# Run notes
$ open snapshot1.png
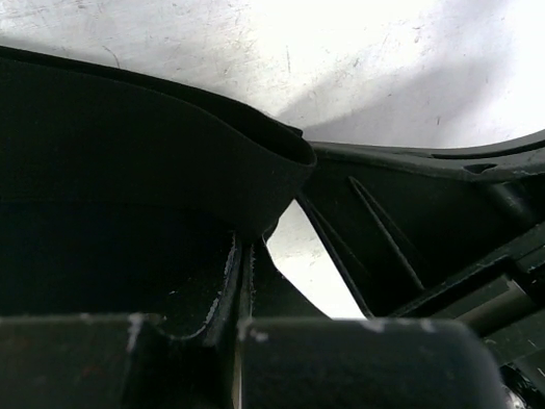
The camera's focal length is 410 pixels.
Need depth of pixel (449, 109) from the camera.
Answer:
23.0 cm.
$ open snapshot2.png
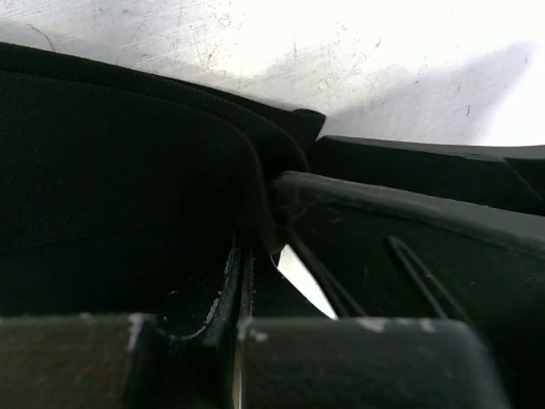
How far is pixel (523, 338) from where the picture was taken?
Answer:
9.9 cm.
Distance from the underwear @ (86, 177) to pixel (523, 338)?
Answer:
11.8 cm.
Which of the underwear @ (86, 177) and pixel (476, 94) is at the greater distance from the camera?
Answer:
Pixel (476, 94).
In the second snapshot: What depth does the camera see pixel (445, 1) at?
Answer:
15.1 cm.
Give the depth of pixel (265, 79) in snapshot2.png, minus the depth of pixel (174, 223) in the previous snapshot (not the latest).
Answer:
-3.4 cm.
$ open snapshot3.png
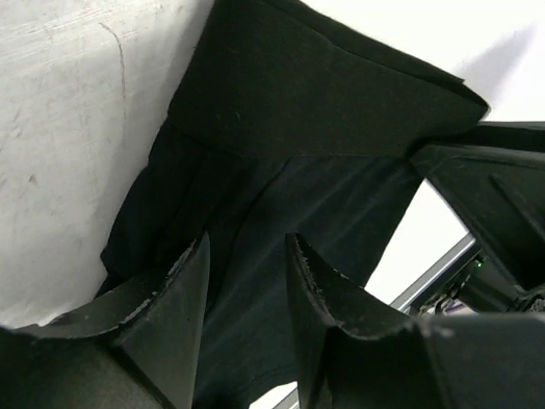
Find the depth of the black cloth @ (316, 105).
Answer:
14.4 cm.
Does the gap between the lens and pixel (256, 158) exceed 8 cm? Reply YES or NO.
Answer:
YES.
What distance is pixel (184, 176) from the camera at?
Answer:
13.1 cm.
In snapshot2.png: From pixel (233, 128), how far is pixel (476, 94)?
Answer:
12.6 cm.
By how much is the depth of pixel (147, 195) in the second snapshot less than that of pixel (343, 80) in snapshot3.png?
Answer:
2.3 cm.
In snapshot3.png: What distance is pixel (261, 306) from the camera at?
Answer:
20.3 cm.
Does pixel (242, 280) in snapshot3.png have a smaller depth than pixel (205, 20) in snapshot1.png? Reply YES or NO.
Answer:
NO.
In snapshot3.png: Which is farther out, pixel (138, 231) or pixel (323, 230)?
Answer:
Pixel (323, 230).
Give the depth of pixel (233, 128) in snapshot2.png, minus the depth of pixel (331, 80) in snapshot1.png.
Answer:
-5.8 cm.
